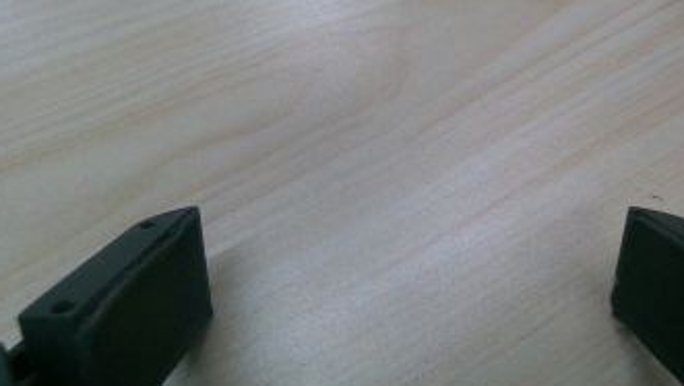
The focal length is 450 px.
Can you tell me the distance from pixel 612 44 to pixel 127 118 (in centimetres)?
17.6

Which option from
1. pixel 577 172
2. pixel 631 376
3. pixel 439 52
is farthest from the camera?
pixel 439 52

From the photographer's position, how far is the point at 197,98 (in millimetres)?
158

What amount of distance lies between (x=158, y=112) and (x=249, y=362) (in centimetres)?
9.1

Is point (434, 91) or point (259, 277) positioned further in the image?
point (434, 91)

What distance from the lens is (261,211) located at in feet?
0.447

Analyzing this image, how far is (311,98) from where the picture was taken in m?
0.156

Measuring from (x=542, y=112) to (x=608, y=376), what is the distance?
3.29 inches

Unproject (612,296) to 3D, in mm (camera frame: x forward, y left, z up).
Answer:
(107, -67, -26)

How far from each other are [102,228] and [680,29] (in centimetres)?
21.5

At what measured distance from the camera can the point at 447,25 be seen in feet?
0.556

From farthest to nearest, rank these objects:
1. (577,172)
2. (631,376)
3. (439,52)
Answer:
(439,52)
(577,172)
(631,376)

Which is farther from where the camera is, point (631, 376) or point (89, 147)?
point (89, 147)

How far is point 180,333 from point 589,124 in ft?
0.450

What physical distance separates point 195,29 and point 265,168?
7.0 cm

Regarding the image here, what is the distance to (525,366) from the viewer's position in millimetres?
111

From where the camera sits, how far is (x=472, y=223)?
0.131 metres

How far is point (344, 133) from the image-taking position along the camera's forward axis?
148mm

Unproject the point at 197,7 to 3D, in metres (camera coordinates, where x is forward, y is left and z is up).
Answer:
(0.181, 0.057, 0.074)

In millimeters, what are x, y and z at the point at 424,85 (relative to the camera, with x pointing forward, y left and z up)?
(156, -29, 38)

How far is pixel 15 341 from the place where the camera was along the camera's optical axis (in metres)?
0.122

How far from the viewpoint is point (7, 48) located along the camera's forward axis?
174mm
